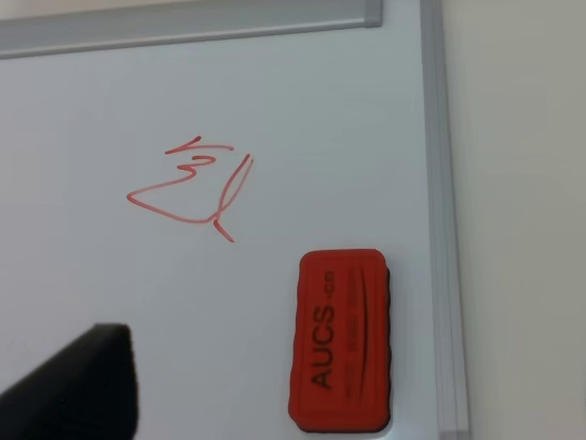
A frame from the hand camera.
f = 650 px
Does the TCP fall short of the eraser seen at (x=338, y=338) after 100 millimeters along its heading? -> Yep.
